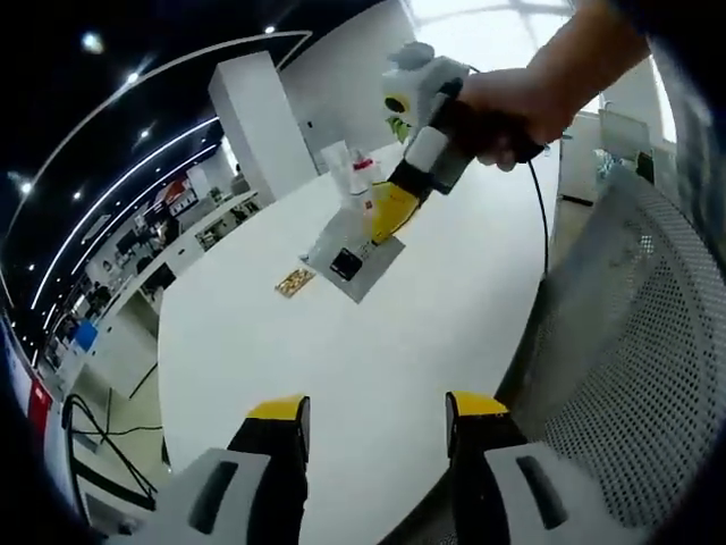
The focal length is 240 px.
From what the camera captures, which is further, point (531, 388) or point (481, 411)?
point (531, 388)

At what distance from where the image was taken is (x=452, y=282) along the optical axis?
28.5 cm

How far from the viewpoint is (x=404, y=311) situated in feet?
0.90

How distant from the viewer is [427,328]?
0.803 feet

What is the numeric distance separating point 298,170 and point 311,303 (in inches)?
106.60

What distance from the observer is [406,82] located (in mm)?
144

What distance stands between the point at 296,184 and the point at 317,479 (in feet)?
9.51

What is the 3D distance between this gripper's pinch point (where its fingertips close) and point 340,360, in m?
0.13

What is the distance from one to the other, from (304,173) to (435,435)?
9.748 feet

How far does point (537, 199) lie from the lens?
1.231ft

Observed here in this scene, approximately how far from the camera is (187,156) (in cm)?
372.8

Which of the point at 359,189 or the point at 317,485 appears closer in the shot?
the point at 317,485

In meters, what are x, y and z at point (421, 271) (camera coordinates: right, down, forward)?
(0.064, -0.020, 0.318)

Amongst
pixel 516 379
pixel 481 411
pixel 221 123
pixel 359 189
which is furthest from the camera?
pixel 221 123

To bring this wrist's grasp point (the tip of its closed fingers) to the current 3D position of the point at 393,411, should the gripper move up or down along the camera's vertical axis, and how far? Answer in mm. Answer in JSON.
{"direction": "down", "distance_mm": 57}

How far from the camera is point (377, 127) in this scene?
240.7 centimetres

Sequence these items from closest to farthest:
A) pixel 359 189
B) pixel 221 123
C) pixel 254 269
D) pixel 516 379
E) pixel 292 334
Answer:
pixel 516 379 < pixel 292 334 < pixel 359 189 < pixel 254 269 < pixel 221 123

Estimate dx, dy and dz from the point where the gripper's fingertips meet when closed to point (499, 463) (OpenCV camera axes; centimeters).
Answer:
(4.0, 0.2, -7.5)

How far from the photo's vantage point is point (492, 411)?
0.08 m

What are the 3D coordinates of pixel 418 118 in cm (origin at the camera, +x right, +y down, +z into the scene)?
(4.1, -15.7, 18.1)

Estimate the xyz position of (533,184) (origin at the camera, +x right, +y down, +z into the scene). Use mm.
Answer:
(369, -236, 427)

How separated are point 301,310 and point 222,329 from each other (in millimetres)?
172

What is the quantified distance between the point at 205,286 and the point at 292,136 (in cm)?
252.2

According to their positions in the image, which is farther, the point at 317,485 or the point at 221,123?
the point at 221,123

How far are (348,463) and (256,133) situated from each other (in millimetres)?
2871

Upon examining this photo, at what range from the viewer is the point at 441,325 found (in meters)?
0.24

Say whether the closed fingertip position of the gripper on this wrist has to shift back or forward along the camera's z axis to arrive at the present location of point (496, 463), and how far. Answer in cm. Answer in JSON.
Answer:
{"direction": "back", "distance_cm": 7.5}
